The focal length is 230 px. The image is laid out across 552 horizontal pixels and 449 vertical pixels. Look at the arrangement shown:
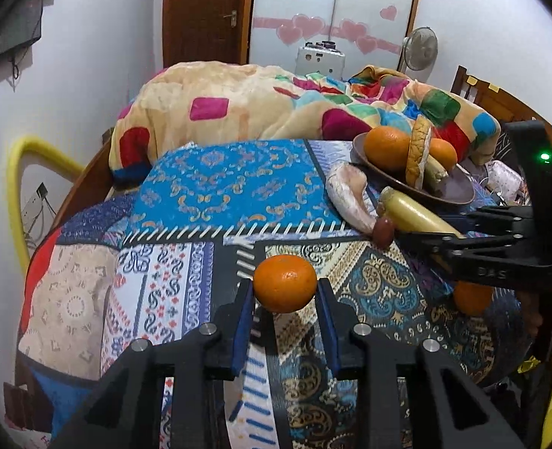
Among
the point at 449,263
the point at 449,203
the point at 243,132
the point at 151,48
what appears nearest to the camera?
the point at 449,263

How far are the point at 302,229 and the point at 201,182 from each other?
0.125 metres

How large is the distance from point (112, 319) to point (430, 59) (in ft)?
7.261

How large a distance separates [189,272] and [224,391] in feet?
0.293

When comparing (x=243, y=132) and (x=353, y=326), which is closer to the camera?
(x=353, y=326)

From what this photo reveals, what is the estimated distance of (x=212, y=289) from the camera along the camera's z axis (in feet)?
0.504

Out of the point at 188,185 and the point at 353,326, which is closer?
the point at 353,326

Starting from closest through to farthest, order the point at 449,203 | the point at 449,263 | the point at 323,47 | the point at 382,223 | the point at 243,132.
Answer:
the point at 449,263 < the point at 382,223 < the point at 449,203 < the point at 243,132 < the point at 323,47

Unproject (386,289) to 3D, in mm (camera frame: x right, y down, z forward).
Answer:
(84, 50, 157)

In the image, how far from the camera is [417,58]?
1.189 m

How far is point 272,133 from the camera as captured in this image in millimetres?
474

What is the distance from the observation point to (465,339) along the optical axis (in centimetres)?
11.7

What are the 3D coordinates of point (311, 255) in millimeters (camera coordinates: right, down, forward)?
(28, 24, 179)

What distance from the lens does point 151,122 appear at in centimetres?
49.5

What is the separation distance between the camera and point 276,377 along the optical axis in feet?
0.368

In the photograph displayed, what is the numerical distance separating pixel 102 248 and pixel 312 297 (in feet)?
1.101

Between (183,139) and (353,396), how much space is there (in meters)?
0.547

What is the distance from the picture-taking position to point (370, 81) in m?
0.963

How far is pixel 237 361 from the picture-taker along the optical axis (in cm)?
6.8

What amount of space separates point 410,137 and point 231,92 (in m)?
0.476

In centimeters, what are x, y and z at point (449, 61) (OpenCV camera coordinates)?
(134.8, -130.6, 108.5)

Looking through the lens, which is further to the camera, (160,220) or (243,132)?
(243,132)

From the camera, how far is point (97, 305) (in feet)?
0.732
